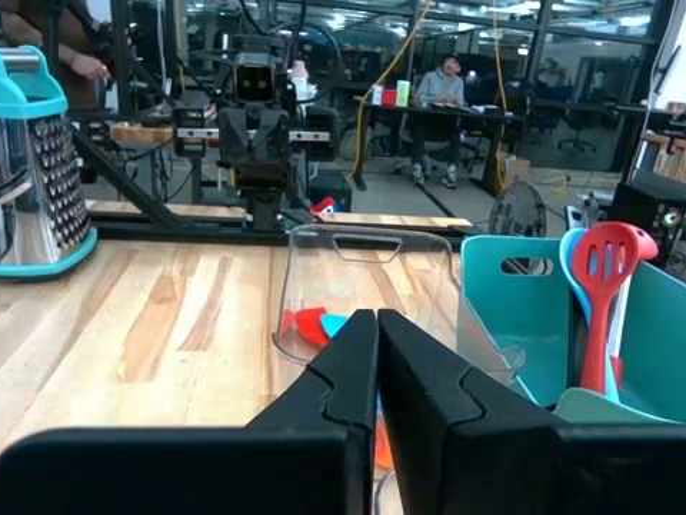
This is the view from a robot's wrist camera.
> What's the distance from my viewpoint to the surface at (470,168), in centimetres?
422.2 centimetres from the camera.
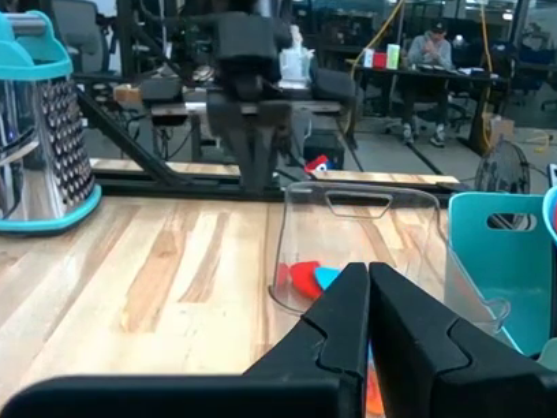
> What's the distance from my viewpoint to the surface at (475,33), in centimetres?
388.4 centimetres from the camera.
